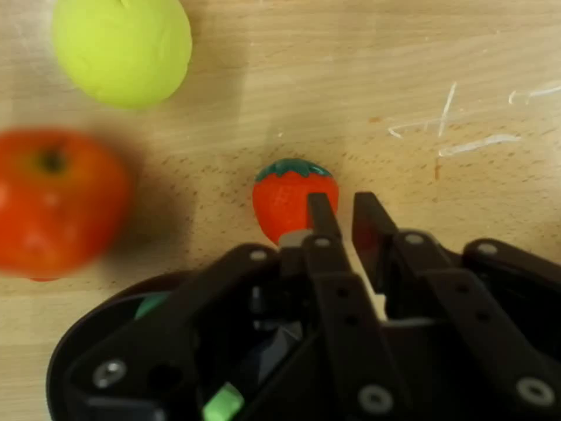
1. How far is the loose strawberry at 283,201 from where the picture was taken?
209 millimeters
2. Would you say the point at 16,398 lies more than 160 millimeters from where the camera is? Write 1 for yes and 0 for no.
1
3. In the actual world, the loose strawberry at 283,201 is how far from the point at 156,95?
78 millimeters
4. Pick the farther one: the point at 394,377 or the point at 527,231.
the point at 527,231
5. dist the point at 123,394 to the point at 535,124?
226 millimeters
